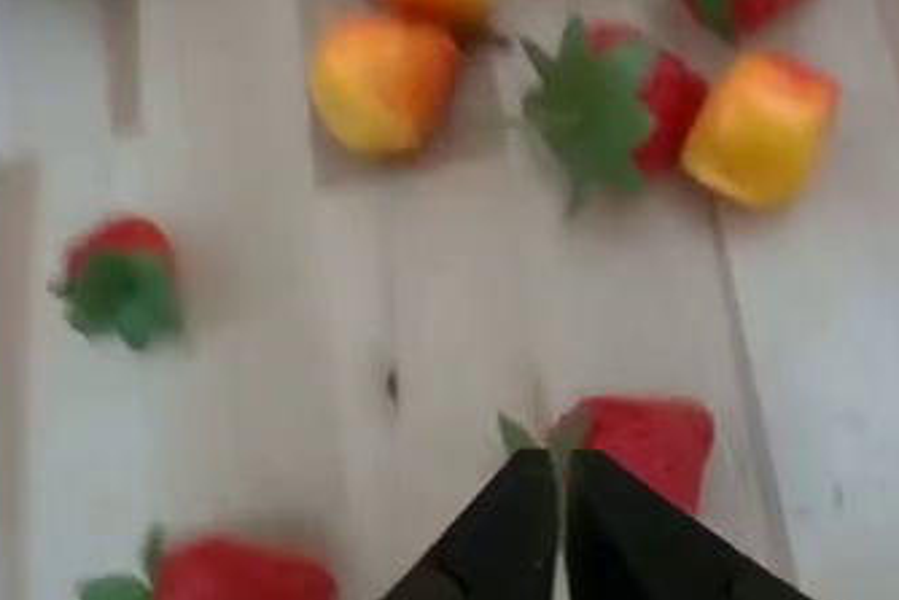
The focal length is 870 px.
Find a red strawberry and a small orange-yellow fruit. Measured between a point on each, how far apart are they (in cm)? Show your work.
Red strawberry: at (114, 286), depth ≈ 19.2 cm
Small orange-yellow fruit: at (383, 71), depth ≈ 18.4 cm
Difference in the image plane ≈ 7.5 cm
Depth difference = 19.2 - 18.4 = 0.8 cm
Total distance = √(difference in the image plane² + depth difference²) = √(7.5² + 0.8²) = 7.5 cm
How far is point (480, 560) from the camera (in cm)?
7.3
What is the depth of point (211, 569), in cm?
16.8
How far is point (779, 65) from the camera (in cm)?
17.1
